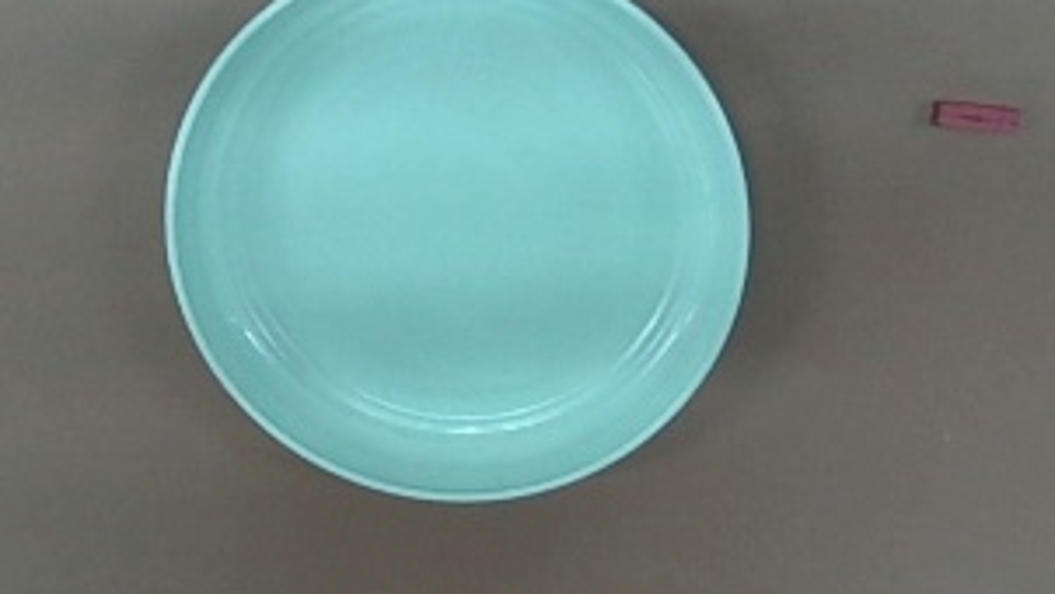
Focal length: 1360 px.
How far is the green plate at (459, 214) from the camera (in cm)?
46.0
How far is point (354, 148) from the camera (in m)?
0.469
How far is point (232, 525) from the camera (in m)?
0.522
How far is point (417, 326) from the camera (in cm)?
48.9
